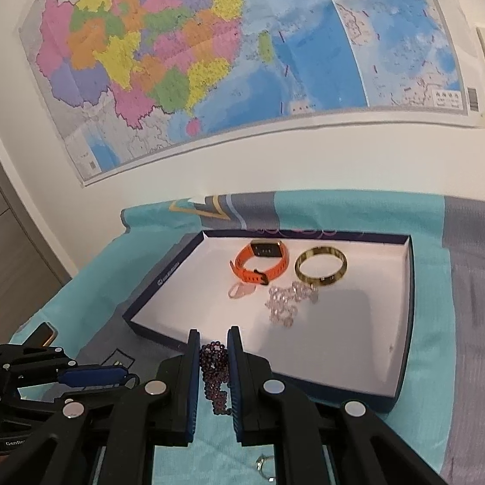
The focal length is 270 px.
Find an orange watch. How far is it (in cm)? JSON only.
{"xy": [259, 248], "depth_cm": 33.9}
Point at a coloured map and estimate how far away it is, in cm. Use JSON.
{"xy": [144, 65], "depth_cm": 34.8}
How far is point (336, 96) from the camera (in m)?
0.247
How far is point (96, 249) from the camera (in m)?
1.021
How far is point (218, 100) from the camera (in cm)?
34.1
